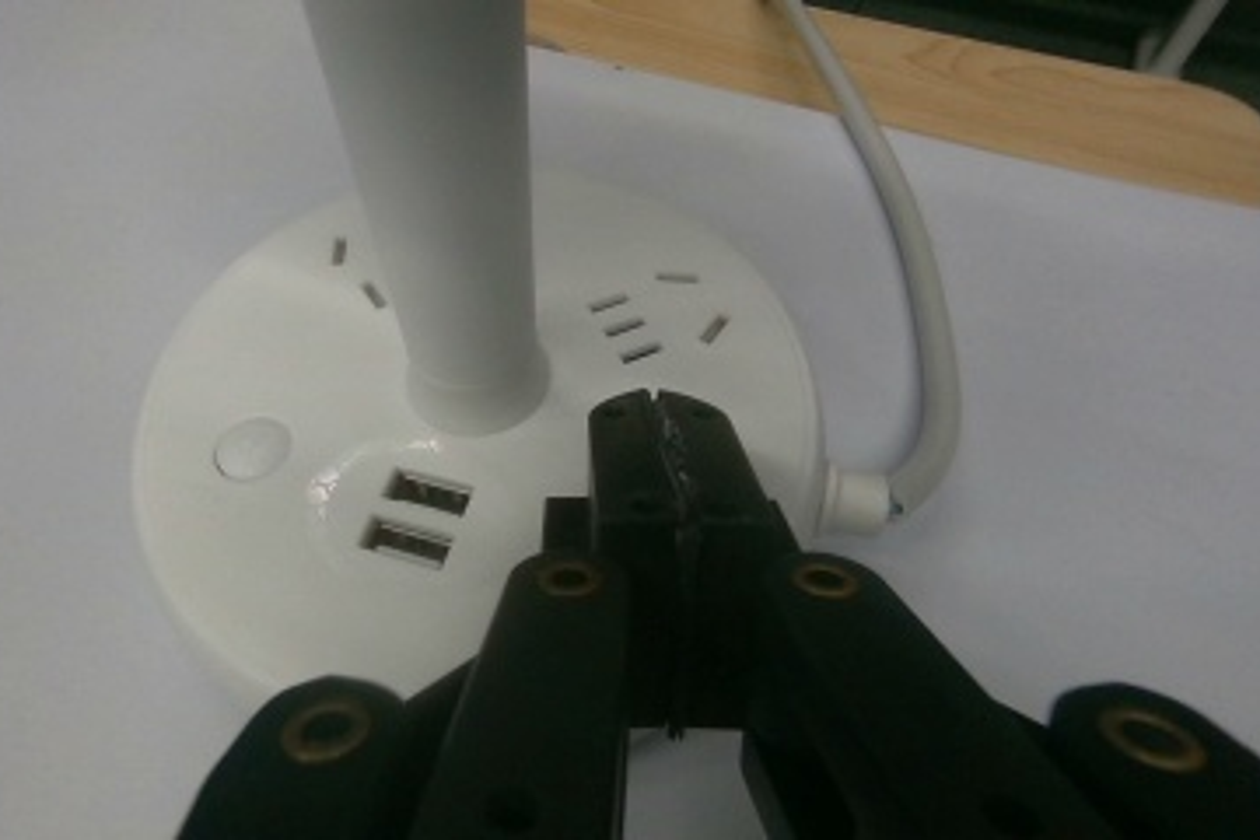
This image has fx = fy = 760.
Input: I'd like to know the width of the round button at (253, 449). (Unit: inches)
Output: 0.5 in
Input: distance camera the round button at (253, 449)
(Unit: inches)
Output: 4.8 in
